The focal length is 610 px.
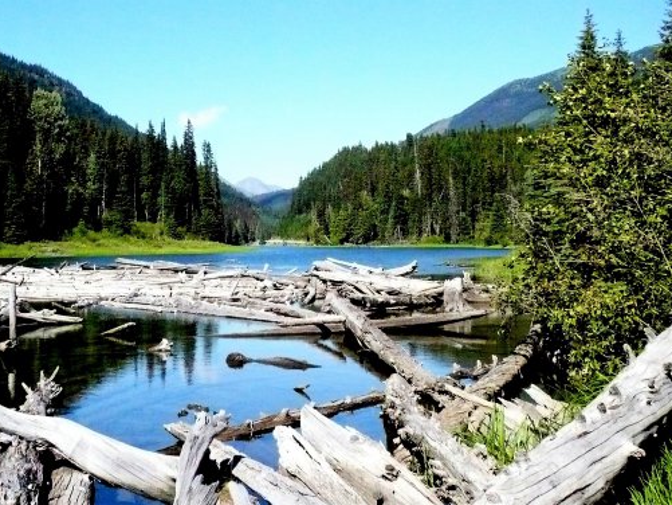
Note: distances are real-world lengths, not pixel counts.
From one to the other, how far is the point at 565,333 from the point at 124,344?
44.2 ft

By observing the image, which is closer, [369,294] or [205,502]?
[205,502]

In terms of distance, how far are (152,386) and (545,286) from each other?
30.6 feet

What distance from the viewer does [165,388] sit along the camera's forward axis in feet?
47.2

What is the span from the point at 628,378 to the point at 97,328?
2015 centimetres

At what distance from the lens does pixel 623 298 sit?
9.23m

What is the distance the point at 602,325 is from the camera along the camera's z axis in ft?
30.9

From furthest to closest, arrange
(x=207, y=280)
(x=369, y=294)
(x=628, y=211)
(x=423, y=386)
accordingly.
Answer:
(x=207, y=280)
(x=369, y=294)
(x=423, y=386)
(x=628, y=211)

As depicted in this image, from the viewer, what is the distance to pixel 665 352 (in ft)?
19.8

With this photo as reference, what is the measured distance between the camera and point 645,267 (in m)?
9.06

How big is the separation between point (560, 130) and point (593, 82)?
1.83 metres

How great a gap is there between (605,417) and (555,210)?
7409mm

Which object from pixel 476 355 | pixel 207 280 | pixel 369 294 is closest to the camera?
pixel 476 355

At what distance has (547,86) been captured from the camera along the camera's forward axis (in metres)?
15.5

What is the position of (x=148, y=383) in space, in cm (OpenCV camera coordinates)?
(-464, 324, 1480)

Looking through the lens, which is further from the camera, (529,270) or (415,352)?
(415,352)

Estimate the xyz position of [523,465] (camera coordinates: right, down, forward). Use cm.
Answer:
(150, 171, 494)

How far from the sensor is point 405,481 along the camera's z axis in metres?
5.62

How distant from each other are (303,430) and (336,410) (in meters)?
5.24

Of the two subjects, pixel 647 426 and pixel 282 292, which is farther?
pixel 282 292

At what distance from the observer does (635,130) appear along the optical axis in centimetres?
966

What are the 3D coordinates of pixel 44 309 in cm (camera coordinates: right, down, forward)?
(-1139, 223, 2324)

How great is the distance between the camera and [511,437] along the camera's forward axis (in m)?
7.92
